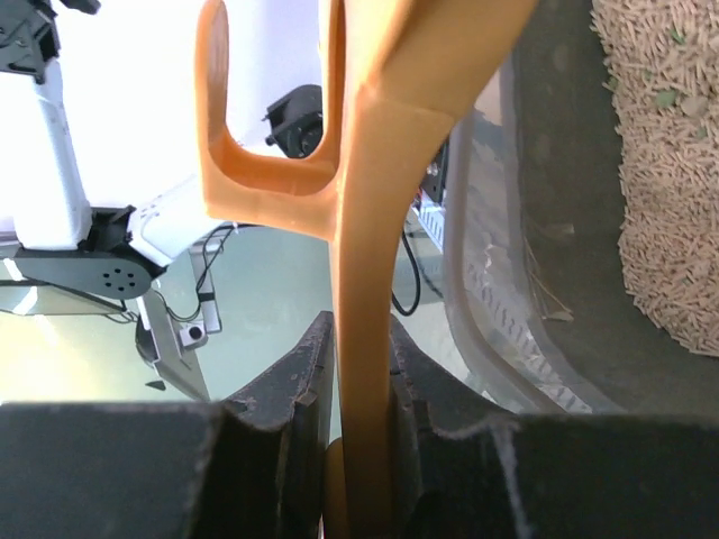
The real-world distance between pixel (581, 171) and pixel (682, 464) is approximately 0.203 m.
The real-world distance between pixel (647, 294) and pixel (337, 467) is approximately 0.182 m.
The real-world distance between pixel (384, 167) and pixel (27, 156) is approximately 0.469 m.
